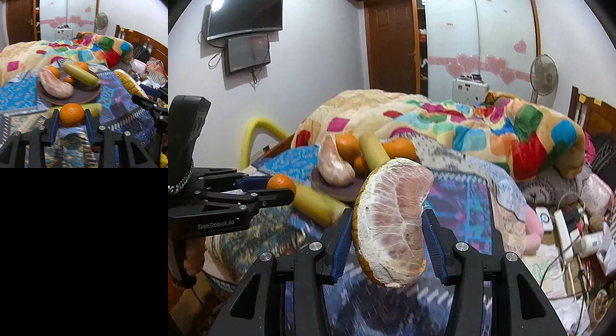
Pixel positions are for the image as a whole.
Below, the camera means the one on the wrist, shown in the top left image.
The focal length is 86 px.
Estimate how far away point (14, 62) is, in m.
0.450
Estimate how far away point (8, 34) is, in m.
1.557
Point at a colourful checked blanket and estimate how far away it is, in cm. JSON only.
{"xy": [66, 51], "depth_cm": 59.6}
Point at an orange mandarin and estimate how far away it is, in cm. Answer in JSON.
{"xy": [71, 115], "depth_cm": 10.4}
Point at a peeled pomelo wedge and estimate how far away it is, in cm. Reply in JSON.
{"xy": [55, 86], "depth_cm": 20.5}
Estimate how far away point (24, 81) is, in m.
0.280
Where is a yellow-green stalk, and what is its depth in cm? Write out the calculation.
Location: (80, 76)
Endpoints: (64, 64), (98, 84)
Size in pixels = √((98 − 64)² + (84 − 64)²) = 39 px
Actual size ≈ 11.0 cm
Distance = focal length × actual size / size in pixels = 86 × 11.0 / 39 = 24.3 cm
